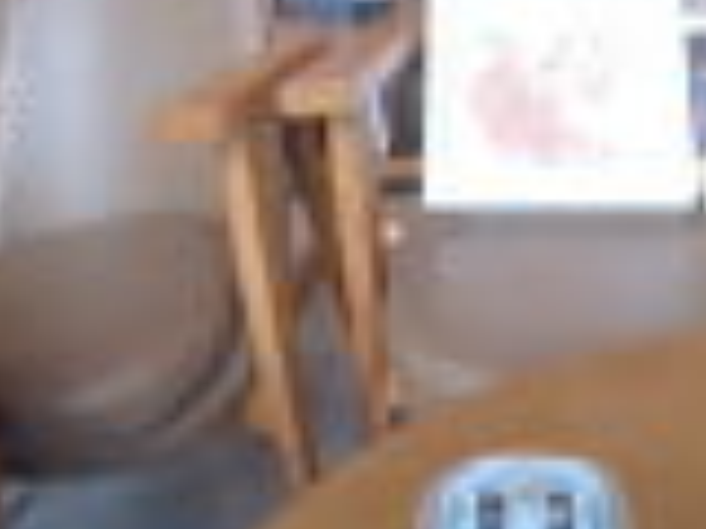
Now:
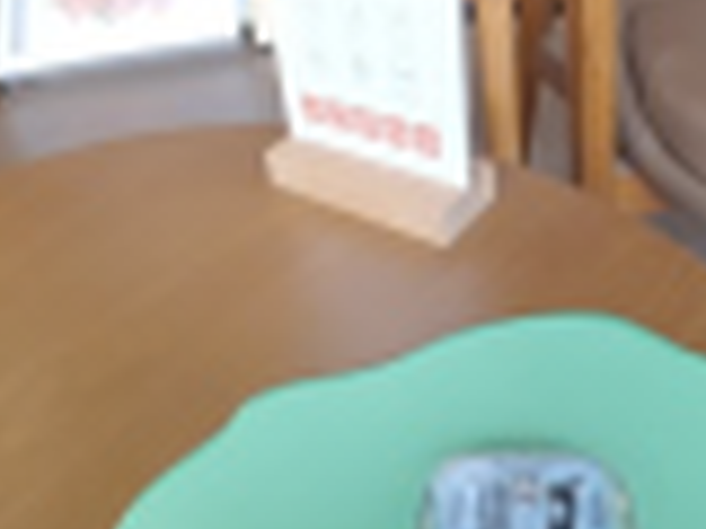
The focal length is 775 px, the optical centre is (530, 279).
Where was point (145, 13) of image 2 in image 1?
[589, 164]
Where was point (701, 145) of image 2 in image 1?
out of view
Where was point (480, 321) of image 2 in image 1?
out of view
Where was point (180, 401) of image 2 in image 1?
out of view
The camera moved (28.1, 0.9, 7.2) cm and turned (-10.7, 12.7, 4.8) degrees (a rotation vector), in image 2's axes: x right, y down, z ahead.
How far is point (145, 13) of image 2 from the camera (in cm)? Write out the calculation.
In image 1: (589, 164)
Lens distortion: too large to triangulate
Depth by eye ≈ 72.2 cm
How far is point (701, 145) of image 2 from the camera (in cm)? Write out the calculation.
In image 1: out of view, so can't triangulate
Depth by eye ≈ 64.1 cm
